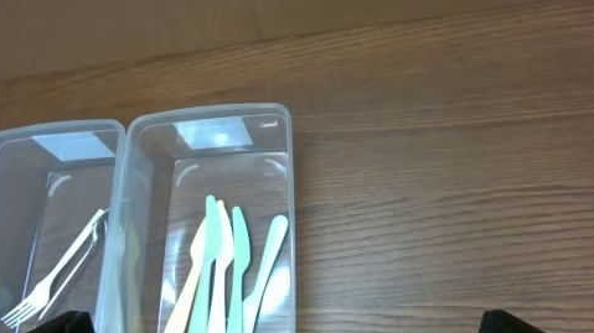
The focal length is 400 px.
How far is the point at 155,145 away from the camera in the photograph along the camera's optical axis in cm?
48.5

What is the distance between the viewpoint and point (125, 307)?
42.8cm

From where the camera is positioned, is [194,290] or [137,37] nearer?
[194,290]

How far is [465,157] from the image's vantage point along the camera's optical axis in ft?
1.597

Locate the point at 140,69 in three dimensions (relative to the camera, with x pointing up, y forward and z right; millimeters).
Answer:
(148, 609, -239)

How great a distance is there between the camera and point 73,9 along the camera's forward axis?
51.8cm

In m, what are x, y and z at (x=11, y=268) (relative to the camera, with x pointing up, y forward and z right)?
(-0.128, 0.485, -0.360)

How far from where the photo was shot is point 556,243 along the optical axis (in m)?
0.436

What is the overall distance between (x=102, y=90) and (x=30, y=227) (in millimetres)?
222

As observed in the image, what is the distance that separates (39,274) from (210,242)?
233 millimetres

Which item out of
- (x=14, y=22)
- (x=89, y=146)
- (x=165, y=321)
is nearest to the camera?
(x=165, y=321)

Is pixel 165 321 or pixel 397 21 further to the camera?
pixel 397 21

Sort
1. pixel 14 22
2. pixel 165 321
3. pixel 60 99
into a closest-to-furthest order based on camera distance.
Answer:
pixel 165 321, pixel 14 22, pixel 60 99

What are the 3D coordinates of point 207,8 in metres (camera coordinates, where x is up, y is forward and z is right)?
(0.210, 0.534, -0.119)

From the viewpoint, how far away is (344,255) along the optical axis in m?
0.458

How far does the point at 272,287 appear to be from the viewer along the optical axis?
451 mm

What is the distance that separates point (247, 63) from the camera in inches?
23.07

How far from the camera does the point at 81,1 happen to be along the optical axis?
0.508 metres

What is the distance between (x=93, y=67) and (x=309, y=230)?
1.424 ft

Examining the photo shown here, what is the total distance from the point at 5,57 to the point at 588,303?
817 mm

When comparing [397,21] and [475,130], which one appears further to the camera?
[397,21]

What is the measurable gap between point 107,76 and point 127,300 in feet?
1.163

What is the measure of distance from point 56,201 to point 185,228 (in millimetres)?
198
